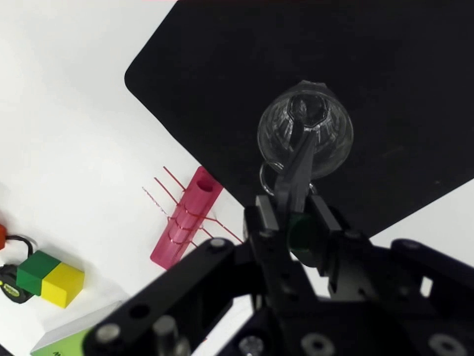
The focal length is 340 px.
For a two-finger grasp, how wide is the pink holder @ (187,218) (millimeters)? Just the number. 44
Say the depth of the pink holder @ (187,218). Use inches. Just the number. 18.6
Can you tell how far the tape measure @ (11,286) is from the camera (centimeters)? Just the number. 63.5
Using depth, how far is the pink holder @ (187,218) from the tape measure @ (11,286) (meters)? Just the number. 0.412
